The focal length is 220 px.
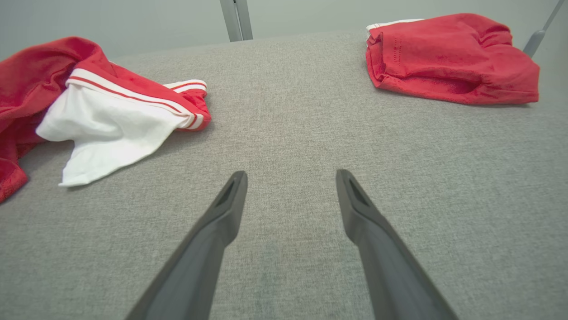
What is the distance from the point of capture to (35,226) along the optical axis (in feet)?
0.531

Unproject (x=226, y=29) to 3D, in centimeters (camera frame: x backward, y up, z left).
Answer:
(-67.0, 39.5, 17.5)

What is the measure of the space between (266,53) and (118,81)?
19.6cm

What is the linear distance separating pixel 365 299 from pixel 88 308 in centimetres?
16.9

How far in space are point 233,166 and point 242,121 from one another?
54mm

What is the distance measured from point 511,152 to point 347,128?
0.433ft

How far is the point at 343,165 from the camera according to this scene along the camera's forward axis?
17.7 cm

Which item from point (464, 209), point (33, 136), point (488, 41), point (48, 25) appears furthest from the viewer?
point (48, 25)

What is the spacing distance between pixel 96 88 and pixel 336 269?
0.253 metres

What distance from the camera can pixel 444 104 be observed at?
21.7cm

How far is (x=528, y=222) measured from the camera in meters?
0.142

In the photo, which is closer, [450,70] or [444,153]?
[444,153]

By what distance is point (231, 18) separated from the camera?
652 mm

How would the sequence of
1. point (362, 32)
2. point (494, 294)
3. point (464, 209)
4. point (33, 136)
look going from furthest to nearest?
1. point (362, 32)
2. point (33, 136)
3. point (464, 209)
4. point (494, 294)

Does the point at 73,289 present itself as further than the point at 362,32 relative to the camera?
No

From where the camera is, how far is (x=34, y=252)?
0.151m

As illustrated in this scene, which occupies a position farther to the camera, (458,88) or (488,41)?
(488,41)

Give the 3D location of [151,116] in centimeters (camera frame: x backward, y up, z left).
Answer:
(-18.7, 3.7, 11.3)

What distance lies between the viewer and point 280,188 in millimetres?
168

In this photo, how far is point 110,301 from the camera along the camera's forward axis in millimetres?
134

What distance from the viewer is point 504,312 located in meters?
0.117

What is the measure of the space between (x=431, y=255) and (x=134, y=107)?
25.1 cm

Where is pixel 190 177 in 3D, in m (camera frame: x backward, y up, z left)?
(-0.179, -0.014, 0.075)
